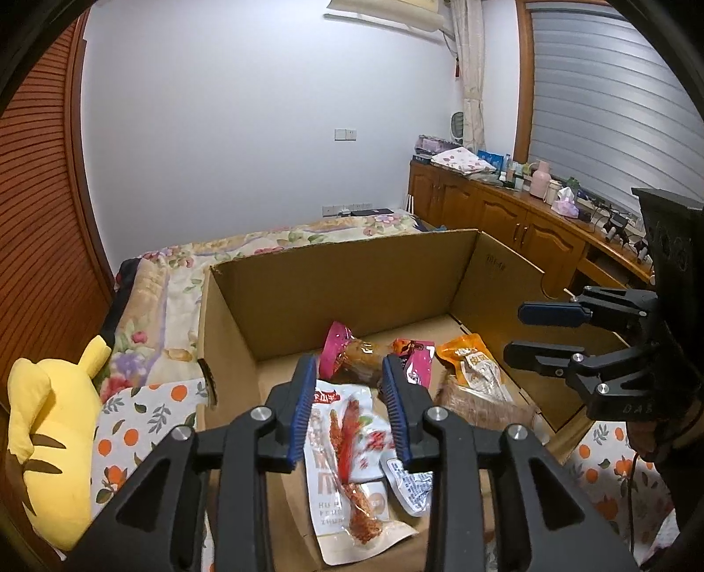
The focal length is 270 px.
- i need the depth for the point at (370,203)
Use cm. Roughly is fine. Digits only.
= 215
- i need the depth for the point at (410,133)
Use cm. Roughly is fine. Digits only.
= 190
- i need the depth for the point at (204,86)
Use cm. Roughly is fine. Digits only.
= 116
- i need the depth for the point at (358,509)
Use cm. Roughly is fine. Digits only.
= 15
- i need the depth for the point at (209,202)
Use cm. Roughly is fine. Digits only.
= 164
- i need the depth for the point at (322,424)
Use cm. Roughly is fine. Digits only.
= 21
